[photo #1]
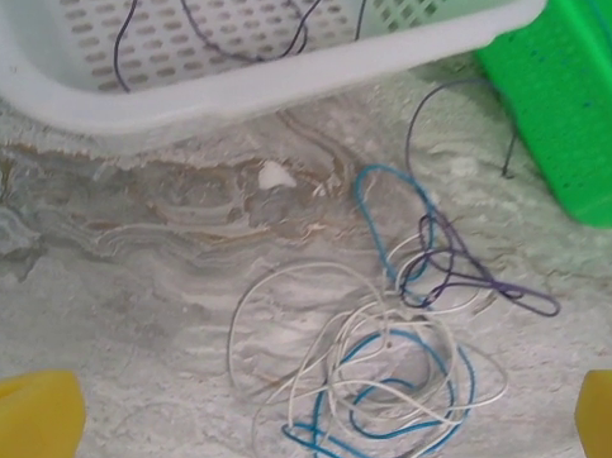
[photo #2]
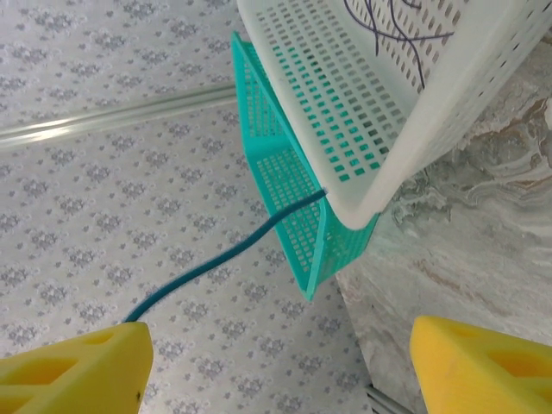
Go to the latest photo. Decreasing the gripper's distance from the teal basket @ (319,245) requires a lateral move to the right.
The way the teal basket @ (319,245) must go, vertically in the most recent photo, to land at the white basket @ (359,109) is up.
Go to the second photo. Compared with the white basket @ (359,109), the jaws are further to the left in the image.
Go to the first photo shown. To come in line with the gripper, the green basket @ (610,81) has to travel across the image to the left.
